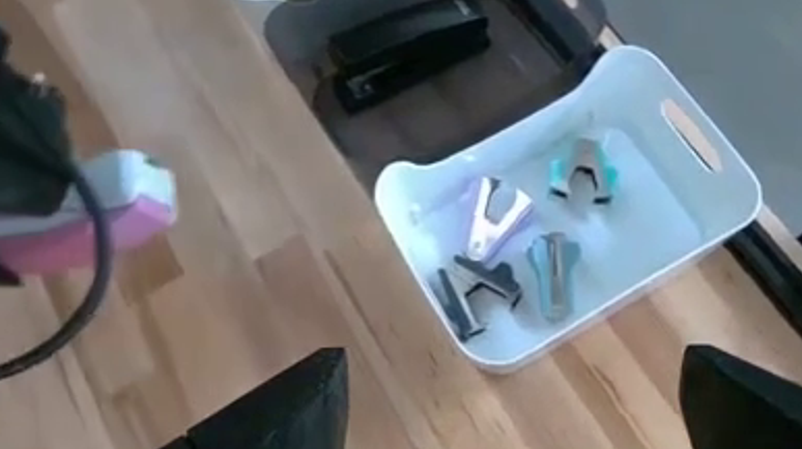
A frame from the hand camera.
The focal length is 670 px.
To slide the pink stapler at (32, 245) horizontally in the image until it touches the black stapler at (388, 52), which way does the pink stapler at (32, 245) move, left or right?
right
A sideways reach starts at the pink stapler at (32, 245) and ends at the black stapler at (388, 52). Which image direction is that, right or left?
right
